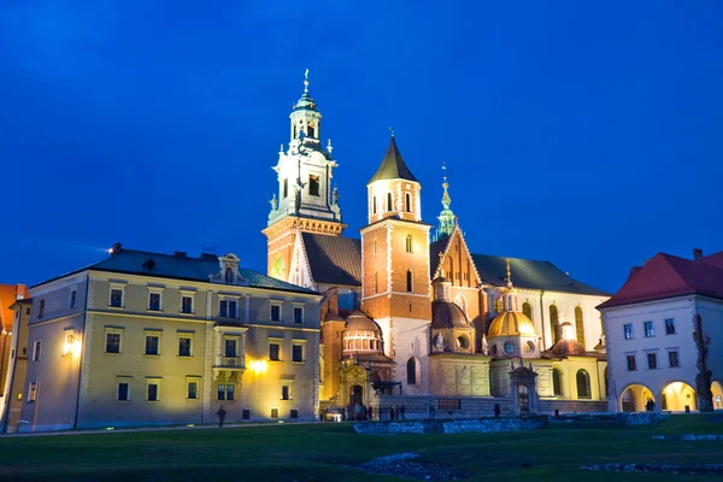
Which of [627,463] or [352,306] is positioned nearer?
[627,463]

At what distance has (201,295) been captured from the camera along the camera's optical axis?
56.3m

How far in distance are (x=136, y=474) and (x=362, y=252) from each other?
5607 cm

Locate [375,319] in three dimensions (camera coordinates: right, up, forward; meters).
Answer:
(1.26, -7.16, 73.31)

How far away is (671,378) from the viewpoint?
203 ft

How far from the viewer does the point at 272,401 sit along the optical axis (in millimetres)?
57594

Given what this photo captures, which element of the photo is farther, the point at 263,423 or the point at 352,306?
the point at 352,306

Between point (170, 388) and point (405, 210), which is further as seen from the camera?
point (405, 210)

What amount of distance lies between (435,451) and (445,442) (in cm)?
506

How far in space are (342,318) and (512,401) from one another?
56.3 feet

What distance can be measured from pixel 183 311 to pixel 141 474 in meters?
33.6

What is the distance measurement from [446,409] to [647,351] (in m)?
16.6

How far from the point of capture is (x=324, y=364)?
7031 cm

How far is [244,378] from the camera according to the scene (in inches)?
2228

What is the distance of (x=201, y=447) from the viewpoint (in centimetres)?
3083

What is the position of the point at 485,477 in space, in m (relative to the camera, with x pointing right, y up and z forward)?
(3.33, -6.39, 21.80)

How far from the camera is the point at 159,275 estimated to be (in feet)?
179

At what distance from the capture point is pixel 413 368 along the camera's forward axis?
237ft

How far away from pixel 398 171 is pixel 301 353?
2447 cm

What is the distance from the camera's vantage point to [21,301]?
60.5m

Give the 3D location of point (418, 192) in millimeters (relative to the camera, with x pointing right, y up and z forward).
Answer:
(5520, 4707, 77938)

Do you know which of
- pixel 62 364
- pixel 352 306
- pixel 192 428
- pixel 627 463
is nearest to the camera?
pixel 627 463

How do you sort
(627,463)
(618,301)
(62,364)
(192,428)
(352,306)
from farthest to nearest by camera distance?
(352,306) → (618,301) → (62,364) → (192,428) → (627,463)
